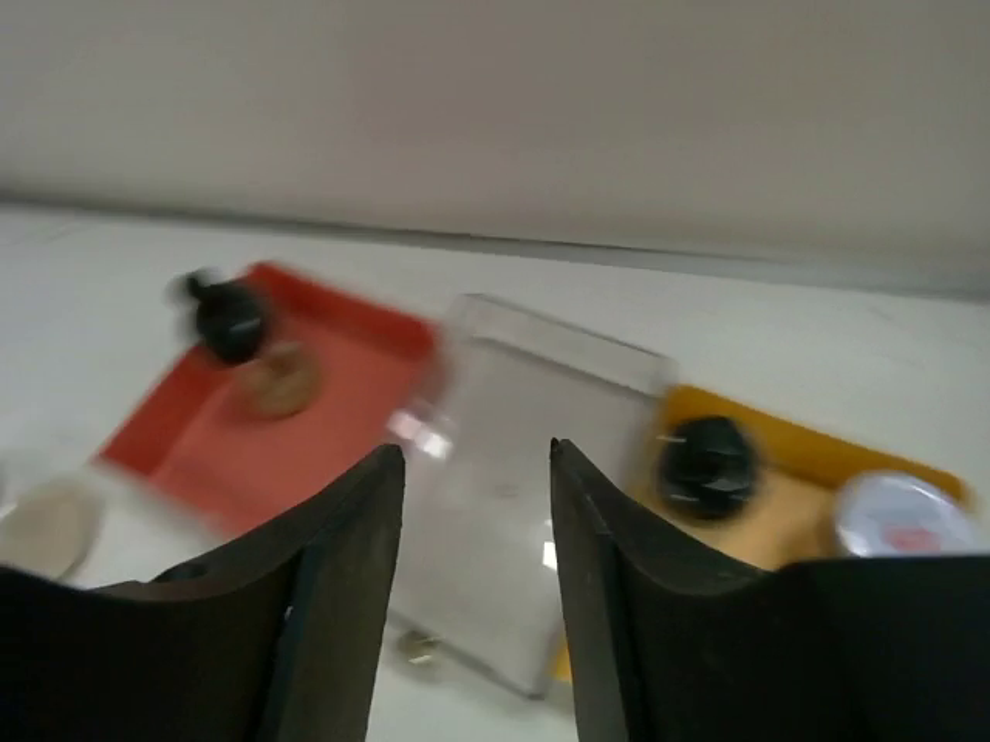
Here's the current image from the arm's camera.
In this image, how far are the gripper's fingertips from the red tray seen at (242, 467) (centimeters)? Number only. 37.7
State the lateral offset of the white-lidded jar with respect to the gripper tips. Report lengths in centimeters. 20.3 right
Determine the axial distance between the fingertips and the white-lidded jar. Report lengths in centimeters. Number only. 6.0
